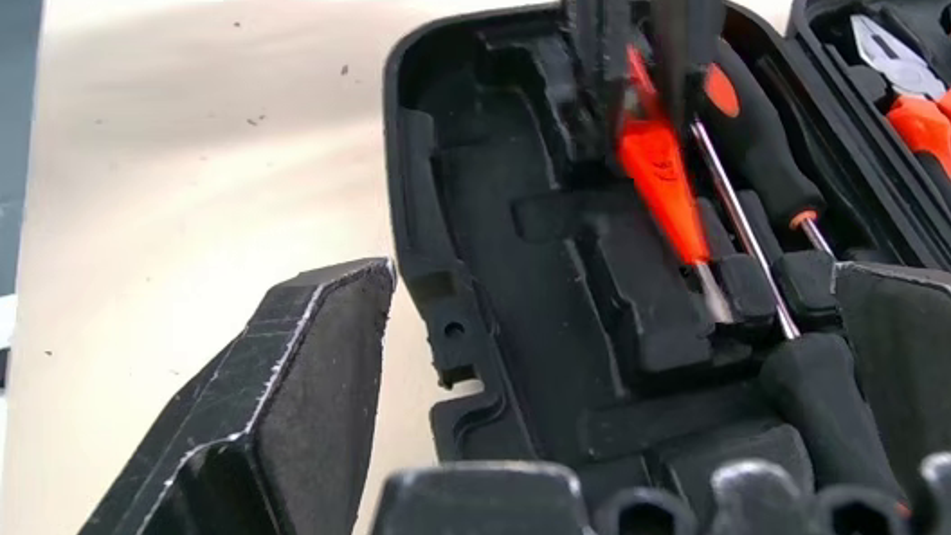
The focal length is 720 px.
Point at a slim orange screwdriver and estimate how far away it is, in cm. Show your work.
Location: (651, 148)
Edges: (641, 196), (687, 181)
Apparent size = sqrt((687 - 641)^2 + (196 - 181)^2) = 48 px
Physical size ≈ 1.4 cm
Depth = focal length * physical size / apparent size = 720 * 1.4 / 48 = 21.0 cm
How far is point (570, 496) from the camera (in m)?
0.049
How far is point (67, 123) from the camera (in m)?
0.236
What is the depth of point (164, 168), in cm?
22.9
